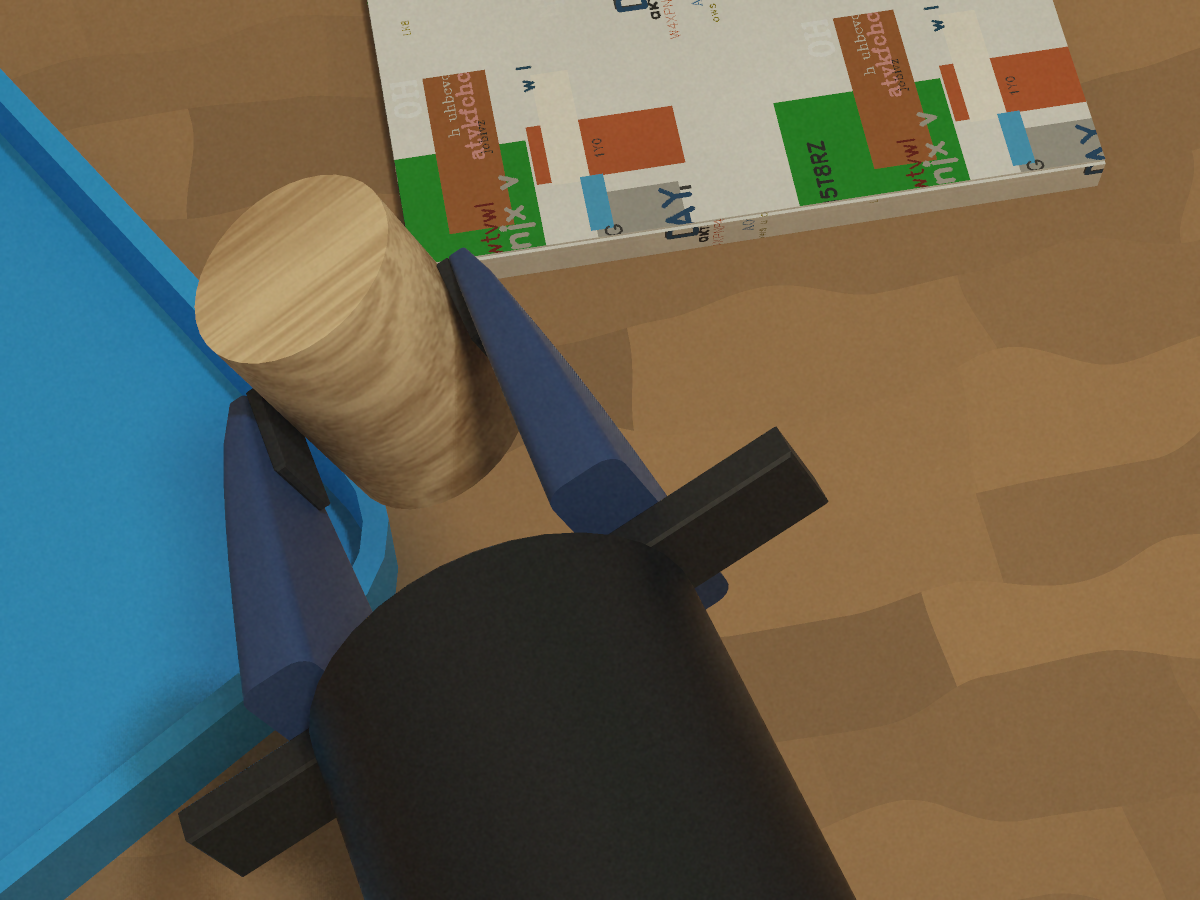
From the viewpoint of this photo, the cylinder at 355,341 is 13 inches away.
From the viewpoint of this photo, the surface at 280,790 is 12 inches away.
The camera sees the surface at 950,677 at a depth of 24 inches.
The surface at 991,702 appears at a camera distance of 24 inches.
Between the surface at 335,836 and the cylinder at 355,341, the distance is 11 inches.
